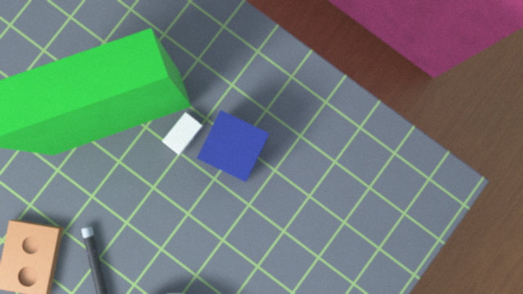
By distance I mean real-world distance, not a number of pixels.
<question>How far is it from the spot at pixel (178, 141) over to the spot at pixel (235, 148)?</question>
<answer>0.075 m.</answer>
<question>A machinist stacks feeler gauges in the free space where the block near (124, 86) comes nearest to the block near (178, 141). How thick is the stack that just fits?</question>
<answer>0.006 m.</answer>
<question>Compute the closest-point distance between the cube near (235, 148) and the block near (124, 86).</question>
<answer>0.037 m.</answer>
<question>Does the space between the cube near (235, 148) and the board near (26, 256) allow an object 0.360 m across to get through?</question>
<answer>No.</answer>
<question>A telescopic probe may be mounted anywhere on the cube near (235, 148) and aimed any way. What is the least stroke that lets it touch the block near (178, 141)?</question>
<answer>0.015 m.</answer>
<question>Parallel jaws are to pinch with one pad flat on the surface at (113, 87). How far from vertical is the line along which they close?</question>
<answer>0 degrees.</answer>
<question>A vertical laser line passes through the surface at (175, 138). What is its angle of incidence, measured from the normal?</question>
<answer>0 degrees.</answer>
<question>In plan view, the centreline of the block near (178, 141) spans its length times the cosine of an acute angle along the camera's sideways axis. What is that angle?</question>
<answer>52 degrees.</answer>
